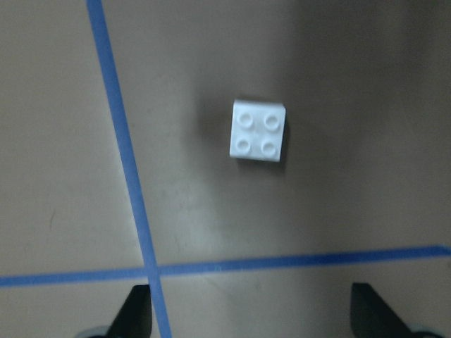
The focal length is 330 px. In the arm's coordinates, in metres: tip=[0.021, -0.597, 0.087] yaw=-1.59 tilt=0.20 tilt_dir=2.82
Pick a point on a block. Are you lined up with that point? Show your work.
Block: at (257, 121)
Going straight down, the gripper lands at: (251, 212)
Error right in the picture ~ 0.004 m
Error up in the picture ~ 0.070 m
Picture right, in the arm's axes = (cos(yaw), sin(yaw)) = (cos(-1.59), sin(-1.59)) = (-0.019, -1.000)
Picture up, in the arm's axes = (-sin(yaw), cos(yaw)) = (1.000, -0.019)
Move = error right * picture right + error up * picture up = 0.004 * (-0.019, -1.000) + 0.070 * (1.000, -0.019) = (0.070, -0.005) m
Target = tip + move = (0.021, -0.597) + (0.070, -0.005) = (0.091, -0.602) m
Length of the move = sqrt(0.070**2 + (-0.005)**2) = 0.070 m
Lined up (within 0.02 m)? 0.070 >= 0.02, so no
